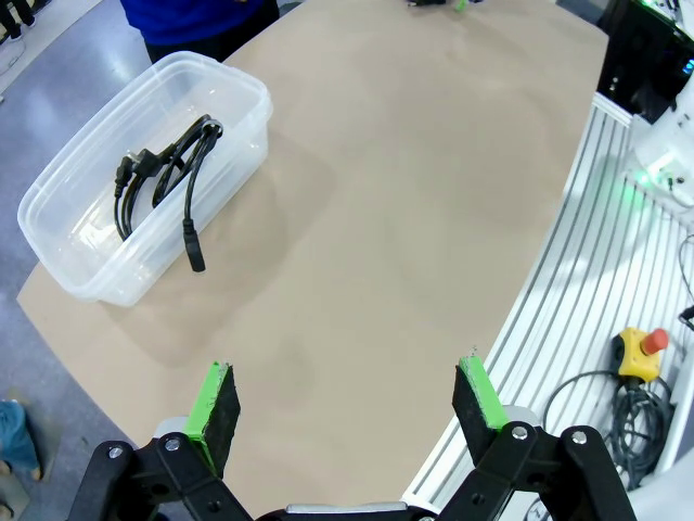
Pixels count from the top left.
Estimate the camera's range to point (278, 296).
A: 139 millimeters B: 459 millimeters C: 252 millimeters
B

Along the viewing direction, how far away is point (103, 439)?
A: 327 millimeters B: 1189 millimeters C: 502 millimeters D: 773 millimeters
B

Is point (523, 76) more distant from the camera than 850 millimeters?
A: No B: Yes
A

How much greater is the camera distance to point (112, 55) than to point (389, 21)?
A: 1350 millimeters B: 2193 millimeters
A

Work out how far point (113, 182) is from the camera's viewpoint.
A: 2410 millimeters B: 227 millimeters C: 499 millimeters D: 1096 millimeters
C

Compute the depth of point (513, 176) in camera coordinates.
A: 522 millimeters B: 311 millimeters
A

